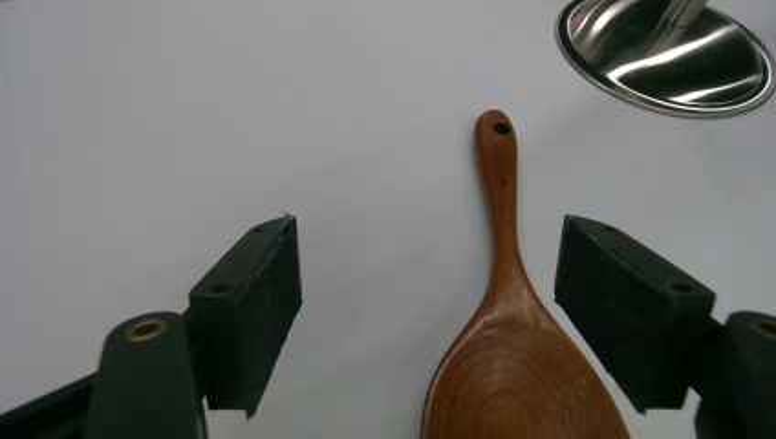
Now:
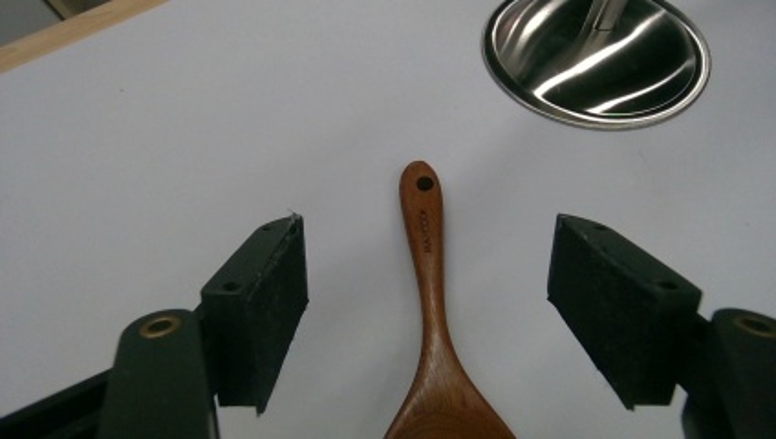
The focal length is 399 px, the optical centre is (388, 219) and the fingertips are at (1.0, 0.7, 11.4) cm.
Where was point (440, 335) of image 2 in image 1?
[514, 258]
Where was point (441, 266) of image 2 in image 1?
[515, 202]
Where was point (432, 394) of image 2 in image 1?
[506, 310]
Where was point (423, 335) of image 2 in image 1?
[496, 258]
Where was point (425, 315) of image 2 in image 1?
[498, 240]
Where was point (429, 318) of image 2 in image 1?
[503, 243]
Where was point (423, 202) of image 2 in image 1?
[500, 143]
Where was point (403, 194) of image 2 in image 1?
[479, 135]
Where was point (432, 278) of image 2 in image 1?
[507, 209]
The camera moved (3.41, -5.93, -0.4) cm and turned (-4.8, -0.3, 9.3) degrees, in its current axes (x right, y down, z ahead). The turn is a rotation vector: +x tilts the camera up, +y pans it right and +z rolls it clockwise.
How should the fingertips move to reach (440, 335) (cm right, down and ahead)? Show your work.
Same point in image 1: (514, 258)
Lens distortion: small
Without the rotation = (514, 258) rotated by (4.8, 0.3, -9.3) degrees = (518, 204)
Shift in y = 204 - 335 = -131 px
Pixels from centre = 204 - 219 = -15 px
Depth = (focal length × move down - pixels from centre × move ahead) / shift = (399 × (-5.93) - (-15) × (-0.4)) / (-131) = (-2366.07 - 6) / (-131) = -2372.07 / (-131) = 18.1 cm
Right of the camera = (x - centre x) × depth / focal length = (440 - 388) × 18.1 / 399 = 2.4 cm
Down from the camera = (y - centre y) × depth / focal length = (335 - 219) × 18.1 / 399 = 5.3 cm
From the fingertips = (right, down, depth) - fingertips = (2.4, 5.3, 18.1) - (1.0, 0.7, 11.4) = (1.4, 4.6, 6.7) cm
Between the fingers? no
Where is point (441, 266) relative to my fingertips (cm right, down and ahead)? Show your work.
Same point in image 1: (515, 202)
Lens distortion: small
Without the rotation = (515, 202) rotated by (4.8, 0.3, -9.3) degrees = (511, 148)
Shift in y = 148 - 266 = -118 px
Pixels from centre = 148 - 219 = -71 px
Depth = (focal length × move down - pixels from centre × move ahead) / shift = (399 × (-5.93) - (-71) × (-0.4)) / (-118) = (-2366.07 - 28.4) / (-118) = -2394.47 / (-118) = 20.3 cm
Right of the camera = (x - centre x) × depth / focal length = (441 - 388) × 20.3 / 399 = 2.7 cm
Down from the camera = (y - centre y) × depth / focal length = (266 - 219) × 20.3 / 399 = 2.4 cm
From the fingertips = (right, down, depth) - fingertips = (2.7, 2.4, 20.3) - (1.0, 0.7, 11.4) = (1.7, 1.7, 8.9) cm
Between the fingers? no
